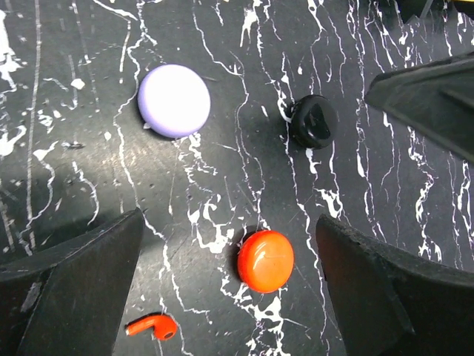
How far forward along the approach axis does the round red puck at <266, 259> sit relative to the gripper's fingertips in inches? 0.6 in
What forward advance puts the fingertips level with the lavender puck at <174, 100> in inches? 3.2 in
Is the lavender puck at <174, 100> right of the gripper or left of it? left
How far do I shift left or right to line up with the round red puck at <266, 259> in inches? right by 1.1 in
How far apart are the fingertips and the small red earbud in inches? 4.3 in
